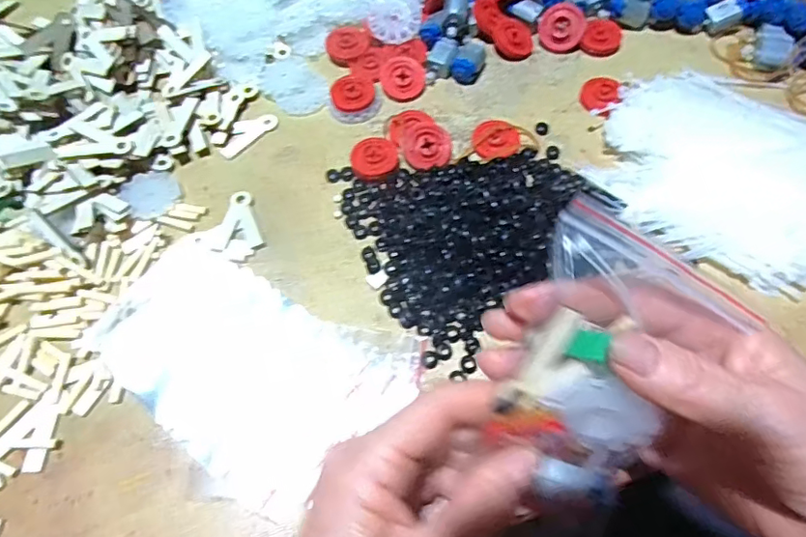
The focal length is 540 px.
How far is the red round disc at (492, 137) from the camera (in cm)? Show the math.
Edge pixels: (471, 139), (521, 139)
Physical size: about 3.4 cm
Size in pixels = 521 - 471 = 50 px
Depth = focal length * physical size / size in pixels = 540 * 3.4 / 50 = 36.7 cm
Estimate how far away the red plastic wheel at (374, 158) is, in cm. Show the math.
Edge pixels: (349, 158), (399, 158)
Physical size: about 3.4 cm
Size in pixels = 399 - 349 = 50 px
Depth = focal length * physical size / size in pixels = 540 * 3.4 / 50 = 36.7 cm
